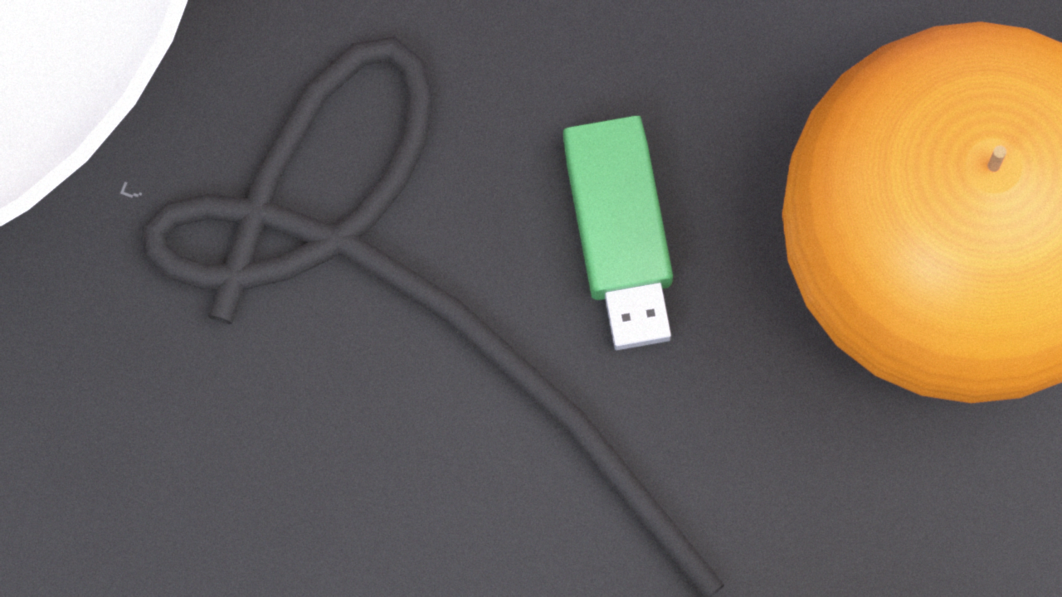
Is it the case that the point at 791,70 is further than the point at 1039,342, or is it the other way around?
the point at 791,70

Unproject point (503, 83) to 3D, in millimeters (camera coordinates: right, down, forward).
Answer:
(-6, -47, 775)

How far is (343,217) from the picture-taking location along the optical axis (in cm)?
76.4

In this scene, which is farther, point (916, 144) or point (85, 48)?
point (85, 48)

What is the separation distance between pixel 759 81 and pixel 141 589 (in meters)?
0.17

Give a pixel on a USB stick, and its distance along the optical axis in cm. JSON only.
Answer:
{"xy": [621, 227], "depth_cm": 75.7}

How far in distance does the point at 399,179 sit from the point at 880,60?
0.11m

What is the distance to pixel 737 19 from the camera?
777 millimetres

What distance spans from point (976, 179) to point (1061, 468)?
0.286 feet

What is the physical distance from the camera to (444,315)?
758 mm

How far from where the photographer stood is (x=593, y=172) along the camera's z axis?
0.76 metres

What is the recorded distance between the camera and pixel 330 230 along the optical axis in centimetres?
76.2

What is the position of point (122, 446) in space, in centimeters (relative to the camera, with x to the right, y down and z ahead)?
(-8.6, 3.1, 75.7)

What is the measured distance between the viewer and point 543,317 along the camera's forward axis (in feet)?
2.50

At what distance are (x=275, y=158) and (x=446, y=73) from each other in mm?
42

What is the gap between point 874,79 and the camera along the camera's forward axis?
712mm

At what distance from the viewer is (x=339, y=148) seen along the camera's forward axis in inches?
30.38
